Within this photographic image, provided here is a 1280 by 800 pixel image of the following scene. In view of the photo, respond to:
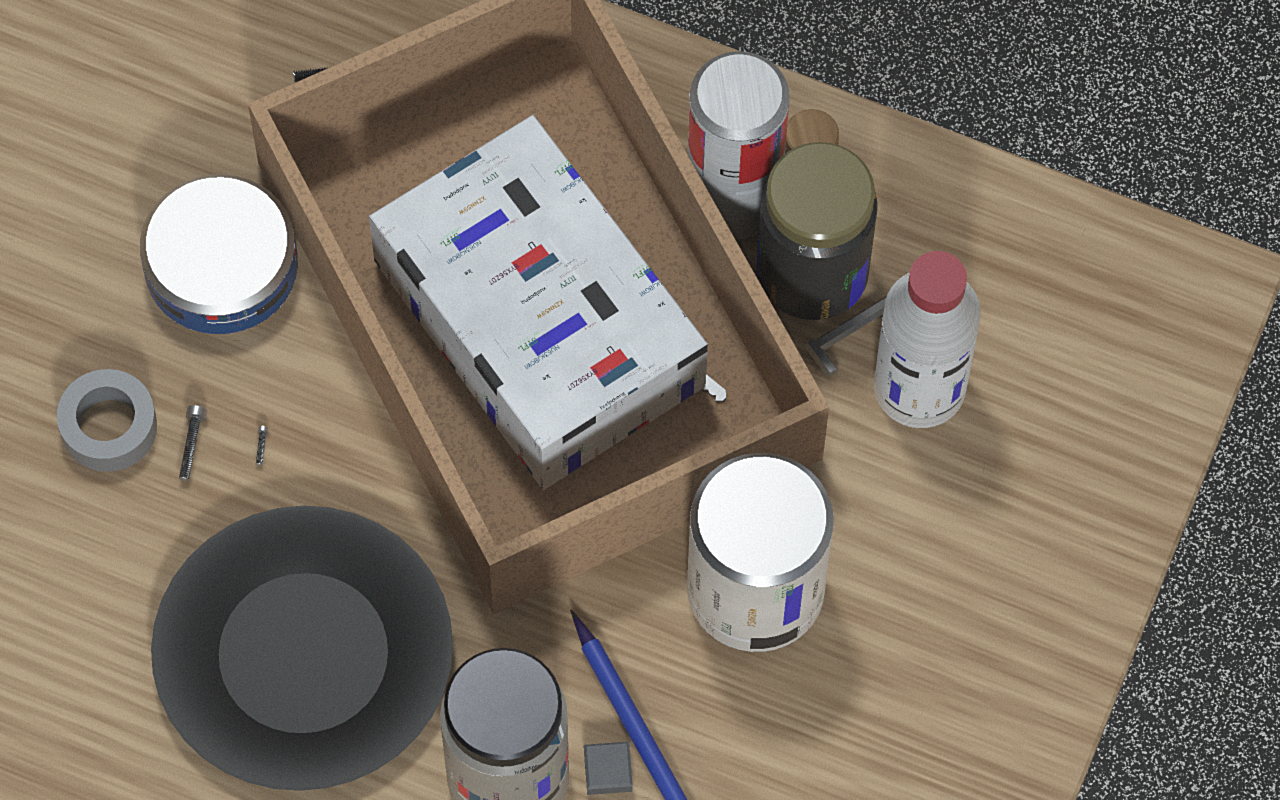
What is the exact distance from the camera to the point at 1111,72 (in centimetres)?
327.4

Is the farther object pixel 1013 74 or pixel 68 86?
pixel 1013 74

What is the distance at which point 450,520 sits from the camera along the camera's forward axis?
2.344m

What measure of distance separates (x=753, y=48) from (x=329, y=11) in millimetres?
837

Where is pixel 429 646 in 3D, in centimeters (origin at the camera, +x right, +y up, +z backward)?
(-11.2, -13.1, -232.6)

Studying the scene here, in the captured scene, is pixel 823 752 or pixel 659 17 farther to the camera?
pixel 659 17

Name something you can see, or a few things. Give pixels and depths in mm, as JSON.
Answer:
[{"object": "plate", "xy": [301, 648], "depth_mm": 2334}, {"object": "hex key", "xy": [839, 334], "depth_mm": 2403}]

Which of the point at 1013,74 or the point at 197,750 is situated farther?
the point at 1013,74

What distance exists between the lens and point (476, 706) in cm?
219.4

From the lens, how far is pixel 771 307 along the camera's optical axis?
2.335 metres

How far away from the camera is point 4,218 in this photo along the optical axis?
2.435 meters

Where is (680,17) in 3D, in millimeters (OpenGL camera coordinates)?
(30, 288, -3289)

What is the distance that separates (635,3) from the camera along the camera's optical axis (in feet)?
10.805

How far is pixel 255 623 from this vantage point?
2.340m

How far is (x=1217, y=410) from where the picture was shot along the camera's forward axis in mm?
2395

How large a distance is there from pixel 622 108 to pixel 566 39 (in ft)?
0.221

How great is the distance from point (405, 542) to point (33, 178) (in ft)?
1.012

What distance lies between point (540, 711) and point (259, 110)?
0.397 metres
